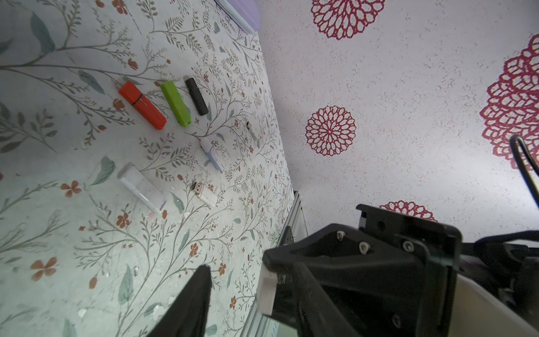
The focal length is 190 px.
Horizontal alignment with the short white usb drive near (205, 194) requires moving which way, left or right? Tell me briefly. Measured against the claw, the short white usb drive near (205, 194) lies left.
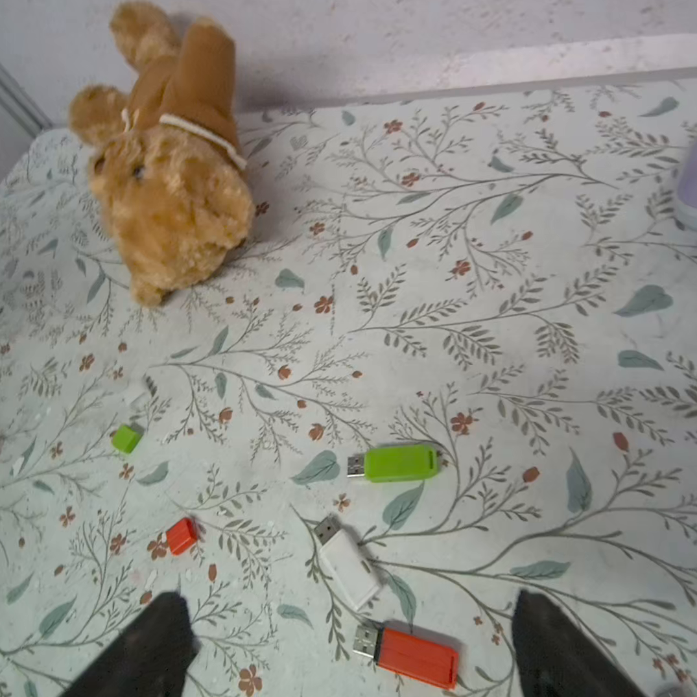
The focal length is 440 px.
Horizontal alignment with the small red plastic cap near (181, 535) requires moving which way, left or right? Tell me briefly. Measured against the claw, the small red plastic cap near (181, 535) lies left.
